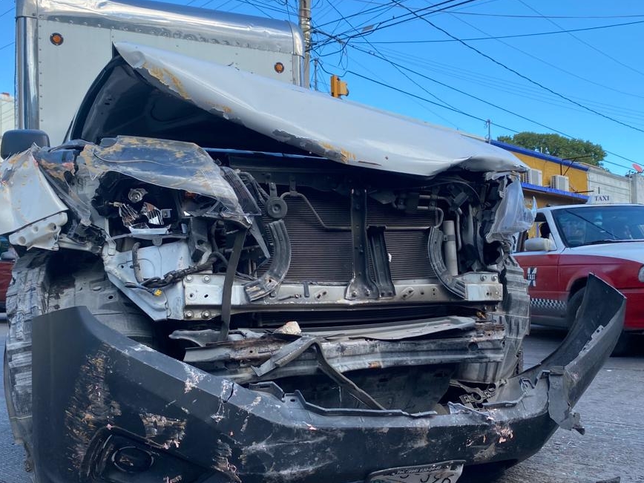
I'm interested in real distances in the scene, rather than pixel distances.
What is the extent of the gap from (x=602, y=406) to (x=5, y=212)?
13.8 feet

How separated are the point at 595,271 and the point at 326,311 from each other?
473 cm

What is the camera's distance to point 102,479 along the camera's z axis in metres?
2.58

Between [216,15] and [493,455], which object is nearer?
[493,455]

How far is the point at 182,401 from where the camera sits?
240cm

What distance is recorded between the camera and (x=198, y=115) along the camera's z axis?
3.60m

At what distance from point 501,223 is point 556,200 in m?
24.7

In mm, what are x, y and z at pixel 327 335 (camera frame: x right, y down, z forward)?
(24, 406, 3072)

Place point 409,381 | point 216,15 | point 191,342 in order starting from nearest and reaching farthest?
point 191,342 → point 409,381 → point 216,15

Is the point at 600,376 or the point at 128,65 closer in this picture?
the point at 128,65

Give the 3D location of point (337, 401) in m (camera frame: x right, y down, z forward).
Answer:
(0.07, 0.70, 3.11)

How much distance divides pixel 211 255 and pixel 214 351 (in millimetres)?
377

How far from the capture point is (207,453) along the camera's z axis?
243 centimetres

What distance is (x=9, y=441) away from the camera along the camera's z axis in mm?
4617

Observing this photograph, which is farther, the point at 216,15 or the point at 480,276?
the point at 216,15

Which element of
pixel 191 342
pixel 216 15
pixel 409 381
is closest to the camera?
pixel 191 342

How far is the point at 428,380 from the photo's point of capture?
3449 millimetres

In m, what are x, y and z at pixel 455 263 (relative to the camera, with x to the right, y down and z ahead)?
(0.69, 0.11, 3.66)

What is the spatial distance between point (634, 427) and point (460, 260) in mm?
1836

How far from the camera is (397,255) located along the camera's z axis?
3.49 m

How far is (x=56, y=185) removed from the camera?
295 centimetres

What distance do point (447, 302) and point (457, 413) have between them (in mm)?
803

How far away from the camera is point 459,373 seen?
356cm
